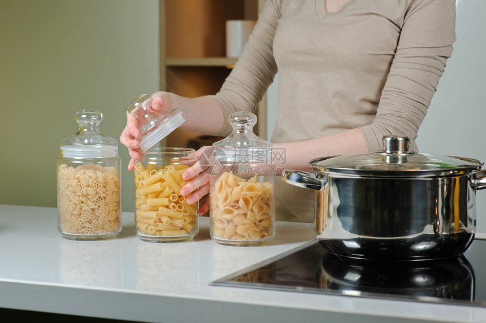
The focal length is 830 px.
If I'm looking through this camera, how far away is the glass jar at (242, 186) (m)?
1.29
How far from the camera would you say the pot lid at (397, 162) is (m)?
1.16
The pot lid at (397, 162) is how far from the glass jar at (242, 186) (m)?
0.26
What is the Euclidean distance between pixel (291, 61) and pixel (251, 78) (m)?
0.12
Distance of pixel (430, 197) from the lens (m)?
1.14
Let me check the distance from pixel (416, 192) to pixel (430, 197). Measure in m.
0.02
Pixel (416, 192) vs pixel (251, 78): is the first one nearer the camera? Write 1 for yes and 0 for no.
1
